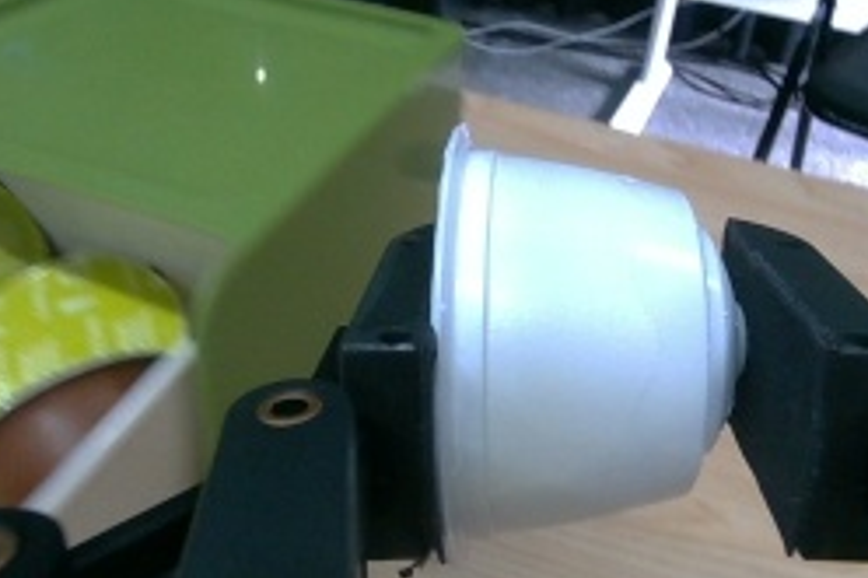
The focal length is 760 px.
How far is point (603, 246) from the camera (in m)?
0.087
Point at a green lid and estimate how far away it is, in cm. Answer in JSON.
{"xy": [110, 85], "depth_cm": 19.2}
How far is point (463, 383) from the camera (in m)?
0.078
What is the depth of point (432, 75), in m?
0.214
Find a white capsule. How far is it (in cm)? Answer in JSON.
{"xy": [575, 338], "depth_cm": 8.1}
